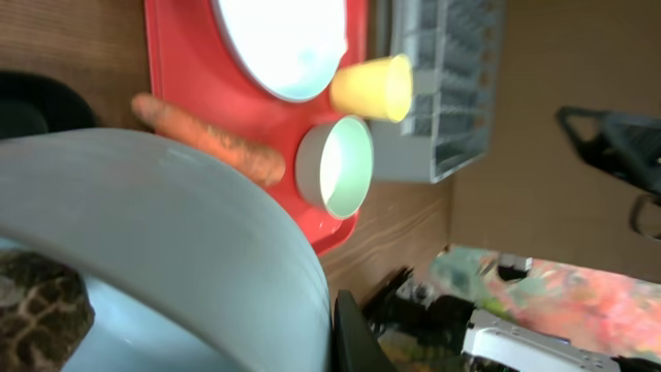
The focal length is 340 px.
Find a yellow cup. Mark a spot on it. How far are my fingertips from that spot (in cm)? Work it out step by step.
Where the fingertips would meet: at (327, 305), depth ≈ 9.5 cm
Yellow cup: at (370, 84), depth ≈ 37.7 cm
Forward = object depth - fingertip depth = 37.7 - 9.5 = 28.2 cm
Right of the fingertips ≈ 4.5 cm
Down from the fingertips ≈ -14.9 cm
Distance = √(forward² + right² + down²) = √(28.2² + 4.5² + (-14.9)²) = 32.2 cm
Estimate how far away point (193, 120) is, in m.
0.235
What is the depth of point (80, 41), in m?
0.200
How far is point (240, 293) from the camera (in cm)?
5.8
